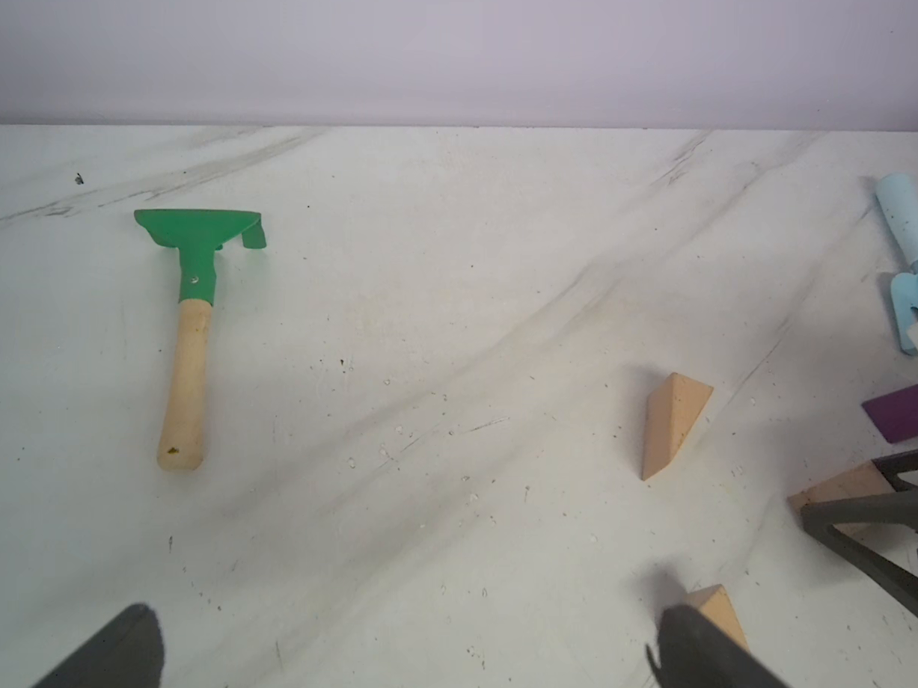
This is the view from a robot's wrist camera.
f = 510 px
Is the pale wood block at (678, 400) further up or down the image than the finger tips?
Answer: up
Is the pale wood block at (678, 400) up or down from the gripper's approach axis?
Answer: down
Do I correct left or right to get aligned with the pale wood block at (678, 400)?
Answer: right
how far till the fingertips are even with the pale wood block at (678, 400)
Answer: 7.5 in
